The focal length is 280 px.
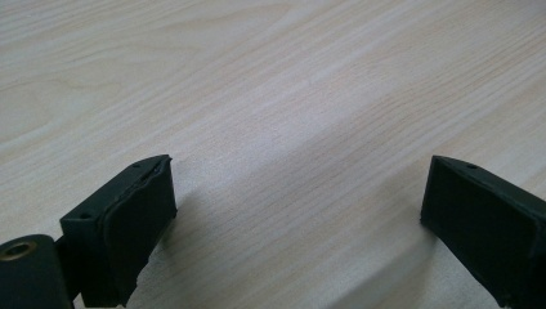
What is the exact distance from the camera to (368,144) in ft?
0.375

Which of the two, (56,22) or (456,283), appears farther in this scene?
(56,22)

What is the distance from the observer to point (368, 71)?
0.131m

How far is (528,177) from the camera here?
0.353ft

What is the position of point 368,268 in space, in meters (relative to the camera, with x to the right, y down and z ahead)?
(0.032, 0.039, 0.094)

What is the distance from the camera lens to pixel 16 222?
0.102 metres

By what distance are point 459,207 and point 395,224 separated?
3.2 centimetres

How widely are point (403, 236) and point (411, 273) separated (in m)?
0.012

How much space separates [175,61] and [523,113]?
0.521 ft

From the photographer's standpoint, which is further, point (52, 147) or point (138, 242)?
point (52, 147)

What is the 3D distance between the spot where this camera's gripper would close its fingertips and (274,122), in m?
0.024

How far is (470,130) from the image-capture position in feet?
0.383

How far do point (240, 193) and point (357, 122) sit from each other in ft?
0.188

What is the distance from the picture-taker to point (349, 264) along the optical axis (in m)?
0.095

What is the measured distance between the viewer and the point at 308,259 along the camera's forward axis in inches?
3.76

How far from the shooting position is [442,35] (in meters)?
0.141

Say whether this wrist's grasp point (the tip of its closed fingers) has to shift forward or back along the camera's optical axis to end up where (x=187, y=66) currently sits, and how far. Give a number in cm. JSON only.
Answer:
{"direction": "forward", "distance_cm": 2.0}

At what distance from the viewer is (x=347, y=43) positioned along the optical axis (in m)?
0.139

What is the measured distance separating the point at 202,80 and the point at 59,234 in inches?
3.24

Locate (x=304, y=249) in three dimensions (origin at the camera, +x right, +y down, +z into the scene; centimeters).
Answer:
(1.1, 3.3, 9.7)

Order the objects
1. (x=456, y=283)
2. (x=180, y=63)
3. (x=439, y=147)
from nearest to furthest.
(x=456, y=283) < (x=439, y=147) < (x=180, y=63)

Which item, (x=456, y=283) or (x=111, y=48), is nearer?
(x=456, y=283)

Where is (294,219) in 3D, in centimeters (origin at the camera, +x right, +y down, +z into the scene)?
(0.8, 2.3, 10.2)

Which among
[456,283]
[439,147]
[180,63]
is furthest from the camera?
[180,63]

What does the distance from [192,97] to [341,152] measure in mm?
70

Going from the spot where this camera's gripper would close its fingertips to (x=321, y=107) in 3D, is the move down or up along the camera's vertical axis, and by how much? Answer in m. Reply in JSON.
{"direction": "up", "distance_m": 0.028}

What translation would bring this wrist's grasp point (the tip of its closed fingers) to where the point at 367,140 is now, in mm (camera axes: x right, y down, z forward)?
(29, -13, 2)
